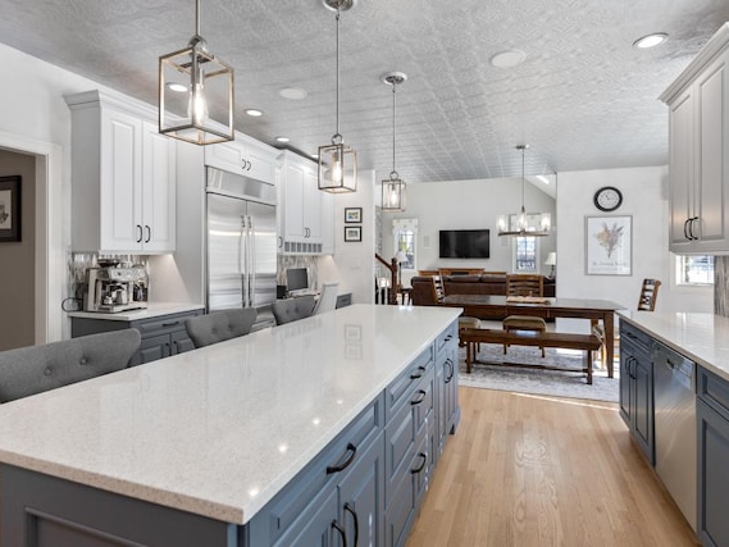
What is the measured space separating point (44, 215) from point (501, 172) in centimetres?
570

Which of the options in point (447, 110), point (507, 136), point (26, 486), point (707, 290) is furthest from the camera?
point (707, 290)

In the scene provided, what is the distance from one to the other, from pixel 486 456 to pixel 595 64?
2768 millimetres

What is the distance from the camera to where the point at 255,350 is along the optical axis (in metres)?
1.79

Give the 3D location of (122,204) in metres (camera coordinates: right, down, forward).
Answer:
(-1.83, -0.52, 3.31)

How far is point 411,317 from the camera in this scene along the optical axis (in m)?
2.78

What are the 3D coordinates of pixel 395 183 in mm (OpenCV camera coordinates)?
(228, -658, 3164)

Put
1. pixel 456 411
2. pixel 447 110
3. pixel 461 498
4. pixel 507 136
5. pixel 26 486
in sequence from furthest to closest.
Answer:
pixel 507 136, pixel 447 110, pixel 456 411, pixel 461 498, pixel 26 486

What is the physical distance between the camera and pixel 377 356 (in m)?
1.66

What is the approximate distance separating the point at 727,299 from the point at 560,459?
1.51 m

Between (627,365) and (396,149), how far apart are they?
3.41 meters

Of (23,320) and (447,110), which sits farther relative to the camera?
(447,110)

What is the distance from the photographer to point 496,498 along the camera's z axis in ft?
7.40

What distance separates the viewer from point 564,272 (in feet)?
21.8

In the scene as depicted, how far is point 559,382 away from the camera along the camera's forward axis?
4.27m

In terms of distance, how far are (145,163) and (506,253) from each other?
10399 mm

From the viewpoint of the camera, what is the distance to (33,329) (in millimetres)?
3176

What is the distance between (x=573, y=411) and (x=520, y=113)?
2674mm

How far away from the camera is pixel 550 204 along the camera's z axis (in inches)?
469

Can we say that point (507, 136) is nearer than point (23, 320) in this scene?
No

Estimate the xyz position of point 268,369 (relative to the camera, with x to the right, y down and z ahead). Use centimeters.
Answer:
(-33, 33, 148)

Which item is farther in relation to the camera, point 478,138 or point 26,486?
point 478,138

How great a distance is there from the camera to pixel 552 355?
17.4 ft
